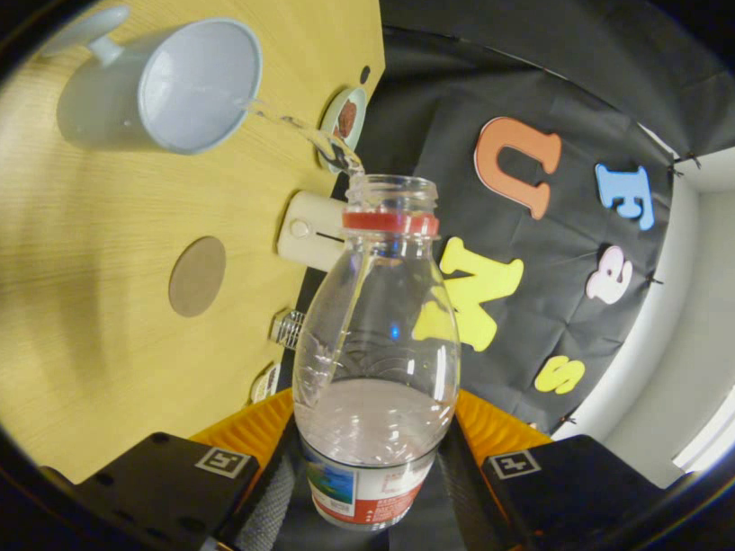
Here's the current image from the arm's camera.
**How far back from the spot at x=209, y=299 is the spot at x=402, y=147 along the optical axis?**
The spot at x=402, y=147 is farther by 40.2 centimetres.

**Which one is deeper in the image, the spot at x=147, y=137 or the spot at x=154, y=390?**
the spot at x=154, y=390

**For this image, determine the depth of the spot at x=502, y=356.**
Maybe 94.3 centimetres.

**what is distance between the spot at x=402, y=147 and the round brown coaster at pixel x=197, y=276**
I'd say 67.8 centimetres.

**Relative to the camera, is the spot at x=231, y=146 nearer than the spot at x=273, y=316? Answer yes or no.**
Yes.

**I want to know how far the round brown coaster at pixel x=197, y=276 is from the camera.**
Maybe 31.7 centimetres.

